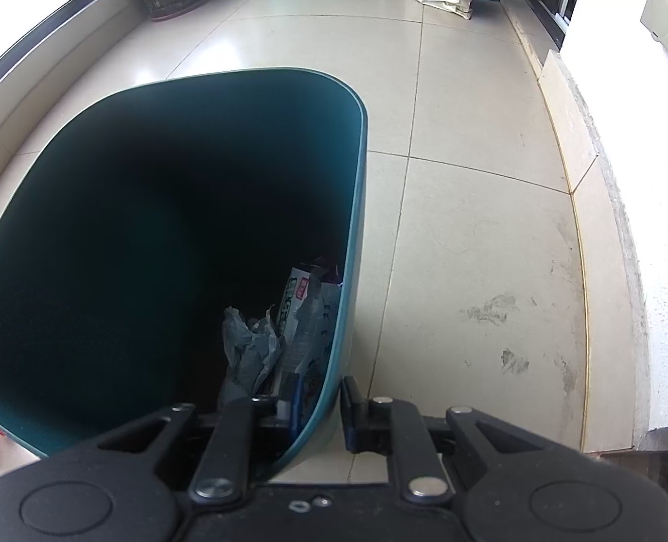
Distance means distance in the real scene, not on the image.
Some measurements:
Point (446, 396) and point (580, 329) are 21 cm apart.
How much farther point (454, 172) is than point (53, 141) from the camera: 35 cm.
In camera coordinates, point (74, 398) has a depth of 19 cm.
